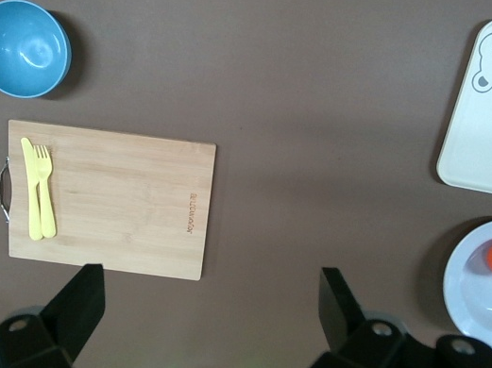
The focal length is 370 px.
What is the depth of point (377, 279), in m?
0.638
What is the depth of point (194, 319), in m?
0.653
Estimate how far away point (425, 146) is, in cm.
59.1
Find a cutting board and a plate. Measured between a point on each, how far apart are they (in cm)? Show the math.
Cutting board: at (130, 194), depth ≈ 59.5 cm
Plate: at (491, 310), depth ≈ 63.8 cm
Gap across the image ≈ 65.6 cm
Depth gap = 63.8 - 59.5 = 4.3 cm
Straight-line distance = √(gap across the image² + depth gap²) = √(65.6² + 4.3²) = 65.7 cm
